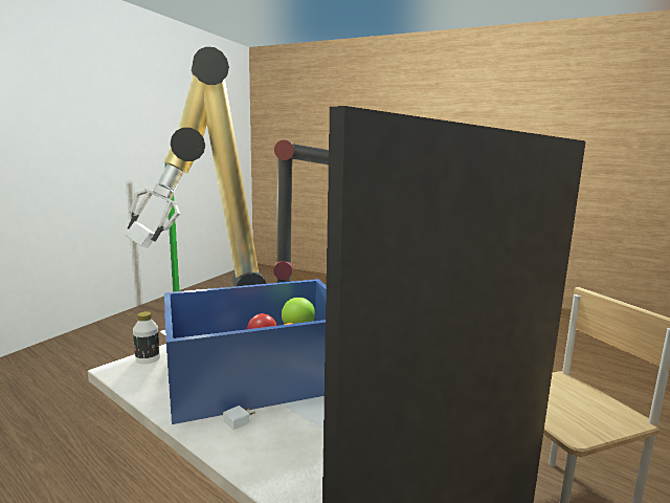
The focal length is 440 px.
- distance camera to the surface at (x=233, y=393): 87.5 centimeters.
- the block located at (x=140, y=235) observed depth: 114.9 centimeters.
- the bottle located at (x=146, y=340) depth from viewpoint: 106.2 centimeters.
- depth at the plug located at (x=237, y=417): 83.2 centimeters.
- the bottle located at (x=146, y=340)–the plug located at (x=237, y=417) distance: 36.9 centimeters.
